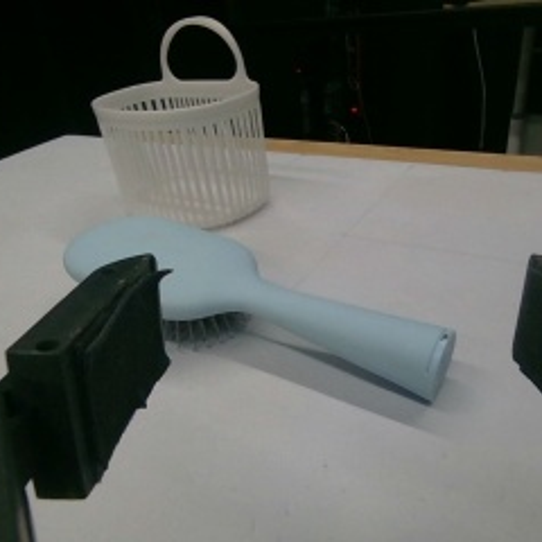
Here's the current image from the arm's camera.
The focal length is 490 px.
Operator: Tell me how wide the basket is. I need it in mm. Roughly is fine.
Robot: 116mm
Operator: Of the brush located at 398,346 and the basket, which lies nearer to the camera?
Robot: the brush
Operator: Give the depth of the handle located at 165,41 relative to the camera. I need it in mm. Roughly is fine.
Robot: 401mm
